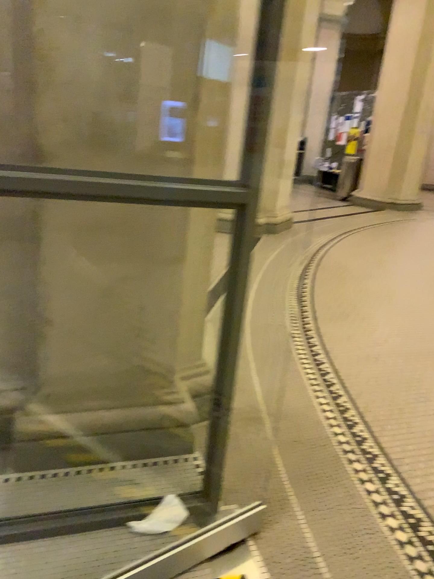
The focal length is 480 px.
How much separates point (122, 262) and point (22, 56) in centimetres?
77

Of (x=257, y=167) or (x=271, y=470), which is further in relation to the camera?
(x=271, y=470)

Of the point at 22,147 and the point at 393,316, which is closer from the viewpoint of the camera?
the point at 22,147

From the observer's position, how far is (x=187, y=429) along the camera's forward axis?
205cm

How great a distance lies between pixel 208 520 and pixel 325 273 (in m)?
3.36

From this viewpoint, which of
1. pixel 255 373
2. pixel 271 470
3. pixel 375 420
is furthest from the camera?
pixel 255 373

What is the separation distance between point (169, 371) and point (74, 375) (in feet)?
1.24

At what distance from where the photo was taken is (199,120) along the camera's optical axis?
1736mm

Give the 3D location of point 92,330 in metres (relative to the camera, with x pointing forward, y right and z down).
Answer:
(1.85, -0.48, 0.18)

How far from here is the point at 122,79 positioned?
1583mm

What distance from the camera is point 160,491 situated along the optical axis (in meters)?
1.84

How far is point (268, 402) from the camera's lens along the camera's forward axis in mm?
2469

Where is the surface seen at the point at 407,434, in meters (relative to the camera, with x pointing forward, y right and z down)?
(2.31, 0.92, 0.73)

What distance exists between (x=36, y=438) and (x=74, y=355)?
353mm

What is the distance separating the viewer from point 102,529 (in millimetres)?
1624

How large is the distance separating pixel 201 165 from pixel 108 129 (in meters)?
0.38

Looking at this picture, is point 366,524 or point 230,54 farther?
point 230,54

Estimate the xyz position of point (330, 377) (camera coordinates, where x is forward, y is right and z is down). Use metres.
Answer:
(2.78, 0.66, 0.55)

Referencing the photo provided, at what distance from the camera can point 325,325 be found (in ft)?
11.5

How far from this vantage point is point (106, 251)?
1.76 metres

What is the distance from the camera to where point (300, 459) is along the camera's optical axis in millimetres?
2061

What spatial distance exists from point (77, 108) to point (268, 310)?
2.41 meters

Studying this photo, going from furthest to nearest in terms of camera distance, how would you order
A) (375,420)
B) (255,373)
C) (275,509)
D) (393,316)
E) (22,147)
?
(393,316) > (255,373) > (375,420) > (275,509) > (22,147)
